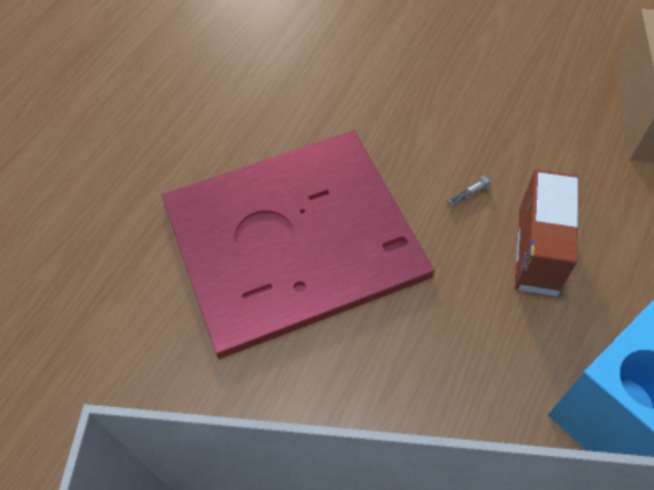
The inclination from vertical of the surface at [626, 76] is 0 deg.
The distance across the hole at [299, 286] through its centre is 0.8 cm.
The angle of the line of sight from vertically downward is 31 deg.
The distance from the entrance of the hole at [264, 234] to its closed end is 0.3 cm.
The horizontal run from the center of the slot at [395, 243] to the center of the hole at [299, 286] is 7.1 cm.
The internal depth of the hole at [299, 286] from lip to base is 0.5 cm.
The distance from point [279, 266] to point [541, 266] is 16.5 cm.
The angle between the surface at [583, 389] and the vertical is 0 deg.
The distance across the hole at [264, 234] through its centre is 4.0 cm.
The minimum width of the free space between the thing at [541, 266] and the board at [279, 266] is 5.3 cm.
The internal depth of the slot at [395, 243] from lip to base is 0.6 cm.
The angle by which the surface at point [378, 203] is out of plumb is 90 deg.
